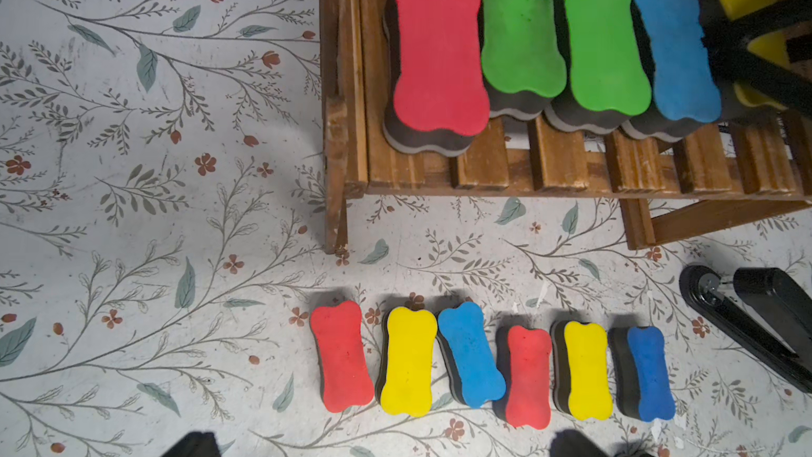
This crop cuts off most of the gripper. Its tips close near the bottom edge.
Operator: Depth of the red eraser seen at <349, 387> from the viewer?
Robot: 24.8 cm.
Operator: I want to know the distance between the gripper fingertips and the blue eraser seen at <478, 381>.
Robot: 19.1 cm.
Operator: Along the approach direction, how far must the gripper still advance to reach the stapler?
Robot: 16.8 cm.
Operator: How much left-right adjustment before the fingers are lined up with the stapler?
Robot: Right 33.2 cm.
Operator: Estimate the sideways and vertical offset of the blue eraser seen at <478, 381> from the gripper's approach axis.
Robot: Right 7.6 cm, down 11.5 cm.
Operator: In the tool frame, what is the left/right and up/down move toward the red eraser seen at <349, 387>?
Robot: Left 2.0 cm, down 10.5 cm.
